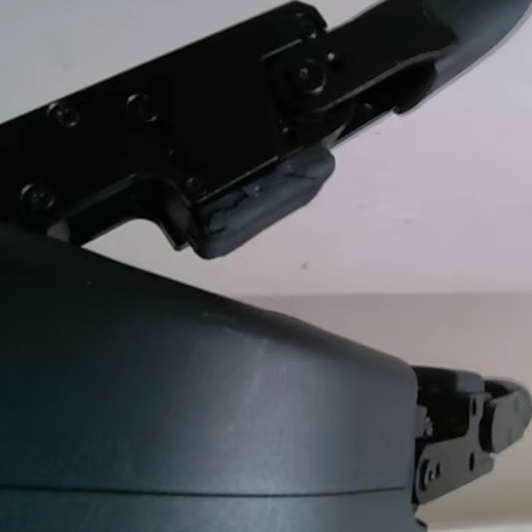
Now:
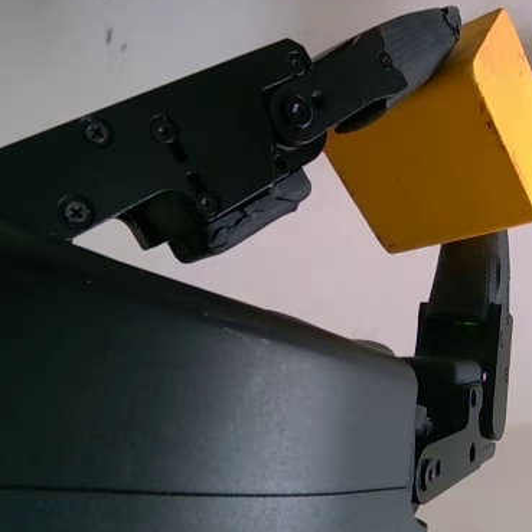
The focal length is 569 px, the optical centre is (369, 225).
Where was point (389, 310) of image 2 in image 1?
out of view
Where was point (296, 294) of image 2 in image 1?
[489, 177]
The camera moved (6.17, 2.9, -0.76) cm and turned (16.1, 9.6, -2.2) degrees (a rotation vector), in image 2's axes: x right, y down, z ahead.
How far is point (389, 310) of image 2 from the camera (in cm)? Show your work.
Same point in image 1: out of view, so can't triangulate
Depth ≈ 40.4 cm
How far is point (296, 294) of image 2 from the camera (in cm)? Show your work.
Same point in image 1: (489, 177)
Lens distortion: small
Without the rotation = (489, 177) rotated by (-16.1, -9.6, 2.2) degrees = (391, 341)
Shift in x = 391 - 296 = 95 px
Pixels from centre = 391 - 369 = 22 px
Depth = (focal length × move right - pixels from centre × move ahead) / shift = (569 × 6.17 - 22 × (-0.76)) / 95 = (3510.73 - (-16.72)) / 95 = 3527.45 / 95 = 37.1 cm
